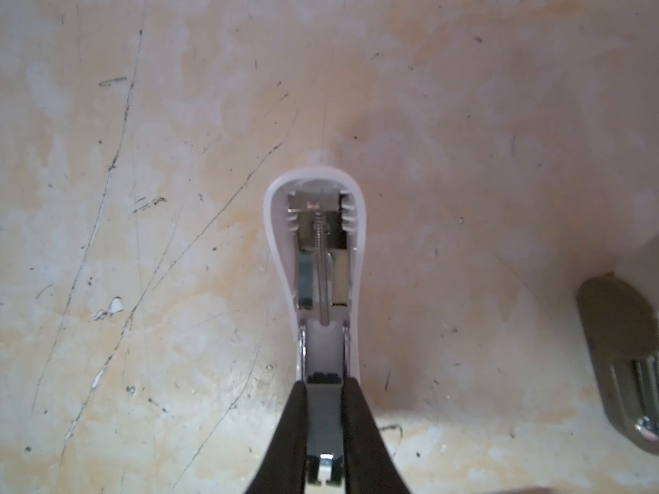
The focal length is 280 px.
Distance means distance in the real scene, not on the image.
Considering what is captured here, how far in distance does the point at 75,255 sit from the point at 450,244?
161mm

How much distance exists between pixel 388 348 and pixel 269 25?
13.2cm

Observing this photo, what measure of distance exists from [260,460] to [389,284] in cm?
9.1

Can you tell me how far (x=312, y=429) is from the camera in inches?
3.27

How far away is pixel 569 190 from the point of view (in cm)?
10.7

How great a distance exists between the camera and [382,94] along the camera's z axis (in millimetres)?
109

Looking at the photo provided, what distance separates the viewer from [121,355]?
12.1 cm

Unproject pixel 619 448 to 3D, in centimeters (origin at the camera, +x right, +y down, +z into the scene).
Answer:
(11.2, 7.3, 11.1)

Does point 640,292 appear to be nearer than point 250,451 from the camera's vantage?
Yes

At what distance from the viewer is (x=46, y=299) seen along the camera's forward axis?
12.2 cm

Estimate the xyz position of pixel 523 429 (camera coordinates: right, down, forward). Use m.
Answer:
(0.077, 0.068, 0.113)

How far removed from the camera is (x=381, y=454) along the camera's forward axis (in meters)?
0.065

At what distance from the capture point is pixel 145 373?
0.398 ft

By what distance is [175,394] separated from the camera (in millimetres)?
121

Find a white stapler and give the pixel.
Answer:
[321,264]

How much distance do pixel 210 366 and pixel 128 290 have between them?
0.048 m

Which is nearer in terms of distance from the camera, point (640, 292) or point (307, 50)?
point (640, 292)
